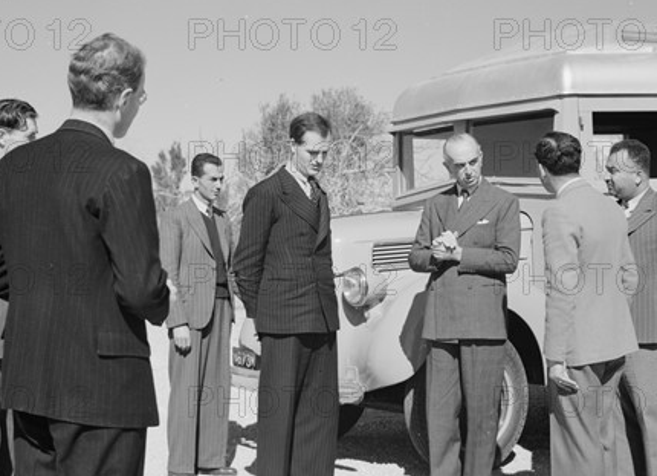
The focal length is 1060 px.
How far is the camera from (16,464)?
9.33 ft

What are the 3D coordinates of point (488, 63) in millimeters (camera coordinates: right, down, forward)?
(1078, -1175, 7114)

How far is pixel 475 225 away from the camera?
553cm

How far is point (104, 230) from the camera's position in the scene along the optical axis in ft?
8.69

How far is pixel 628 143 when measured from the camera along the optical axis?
5.25 meters

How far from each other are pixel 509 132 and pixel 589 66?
0.69m

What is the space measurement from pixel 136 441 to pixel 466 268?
9.74 ft

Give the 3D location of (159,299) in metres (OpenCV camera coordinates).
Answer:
(-0.43, 0.16, 2.69)

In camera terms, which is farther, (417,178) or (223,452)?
(417,178)

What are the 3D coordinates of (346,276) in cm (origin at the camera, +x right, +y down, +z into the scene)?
(11, 23, 639)

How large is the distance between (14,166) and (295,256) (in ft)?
8.36

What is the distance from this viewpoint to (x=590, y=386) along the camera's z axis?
442cm

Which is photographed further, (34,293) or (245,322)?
(245,322)

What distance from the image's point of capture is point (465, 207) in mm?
5598

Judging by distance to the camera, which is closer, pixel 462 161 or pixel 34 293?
pixel 34 293

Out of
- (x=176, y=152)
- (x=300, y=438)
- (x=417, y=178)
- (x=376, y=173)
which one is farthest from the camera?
(x=176, y=152)

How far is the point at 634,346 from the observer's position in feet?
14.8

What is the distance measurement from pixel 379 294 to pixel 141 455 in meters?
3.75

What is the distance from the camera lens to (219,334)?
652 centimetres

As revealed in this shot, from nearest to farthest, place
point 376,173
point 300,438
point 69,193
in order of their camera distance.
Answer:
point 69,193 → point 300,438 → point 376,173

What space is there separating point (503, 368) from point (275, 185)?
4.97 feet

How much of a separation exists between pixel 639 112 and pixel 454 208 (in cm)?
165

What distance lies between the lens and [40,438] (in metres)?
2.75
